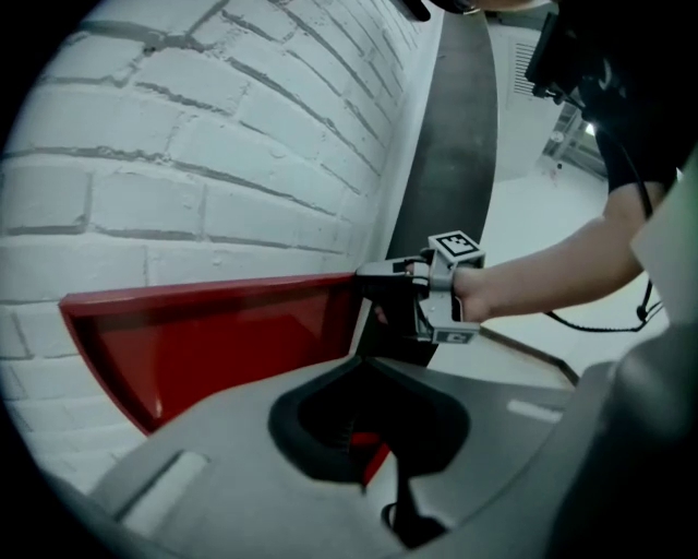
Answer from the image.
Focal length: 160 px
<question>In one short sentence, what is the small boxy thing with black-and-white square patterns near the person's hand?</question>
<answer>It is a hand-held device with printed square markers on it.</answer>
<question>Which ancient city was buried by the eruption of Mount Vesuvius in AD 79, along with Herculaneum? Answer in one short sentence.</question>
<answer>The city was Pompeii.</answer>
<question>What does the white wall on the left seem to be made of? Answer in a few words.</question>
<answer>Painted bricks</answer>
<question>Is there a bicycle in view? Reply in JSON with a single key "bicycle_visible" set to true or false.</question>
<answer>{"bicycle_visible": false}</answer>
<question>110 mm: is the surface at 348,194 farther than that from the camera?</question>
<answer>Yes.</answer>
